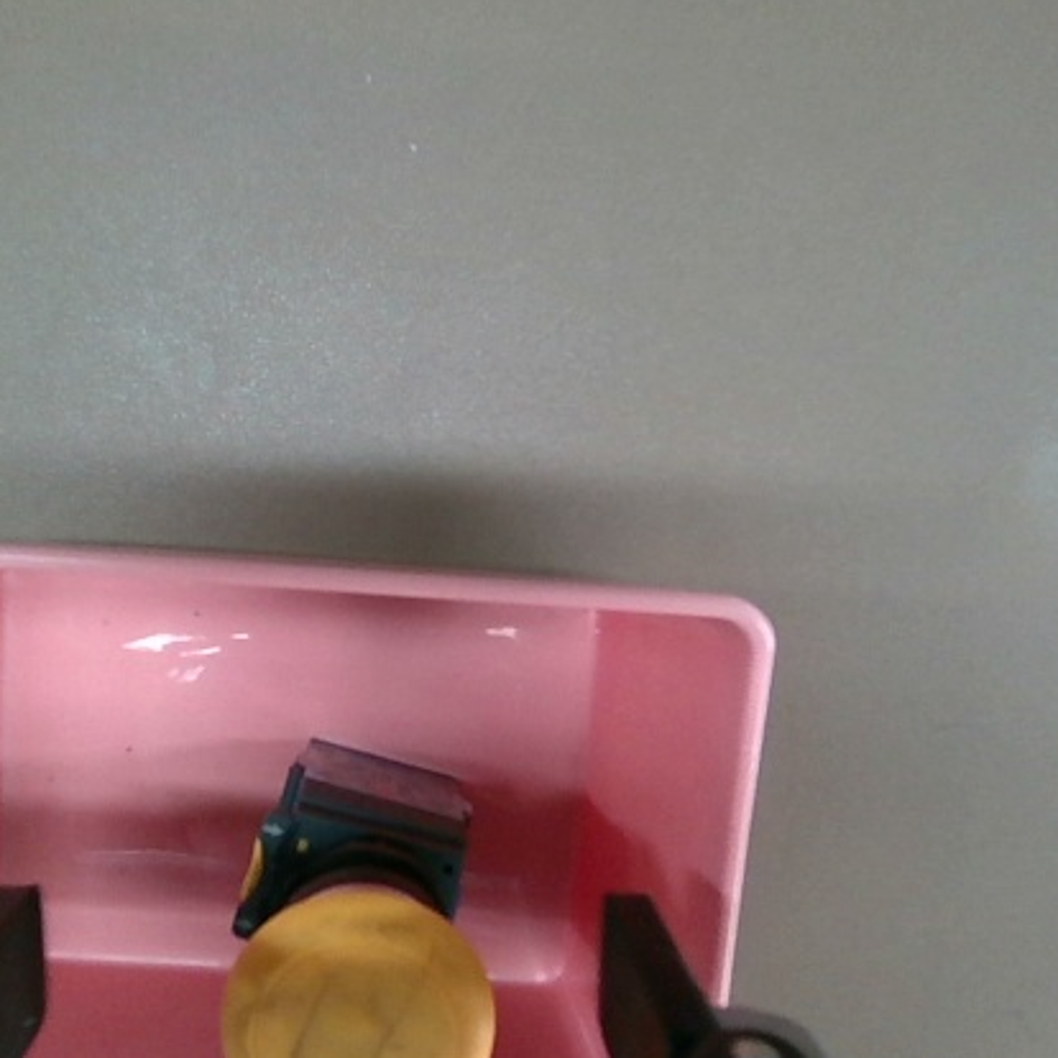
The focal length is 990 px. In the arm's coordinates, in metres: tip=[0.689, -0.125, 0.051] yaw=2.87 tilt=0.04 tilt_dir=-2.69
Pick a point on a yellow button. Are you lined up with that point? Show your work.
Yellow button: pixel (353, 1018)
Spot straight below the gripper: (332, 921)
Gap right in the picture ≈ 0.003 m
Gap up in the picture ≈ 0.000 m
Picture right, in the arm's axes = (cos(yaw), sin(yaw)) = (cos(2.87), sin(2.87)) = (-0.963, 0.268)
Picture up, in the arm's axes = (-sin(yaw), cos(yaw)) = (-0.268, -0.963)
Move = gap right · picture right + gap up · picture up = 0.003 · (-0.963, 0.268) + 0.000 · (-0.268, -0.963) = (-0.003, 0.001) m
Goal = tip + move = (0.689, -0.125) + (-0.003, 0.001) = (0.686, -0.124) m
Distance to move = √((-0.003)² + 0.001²) = 0.003 m
Lined up (within 0.02 m)? 0.003 < 0.02, so yes
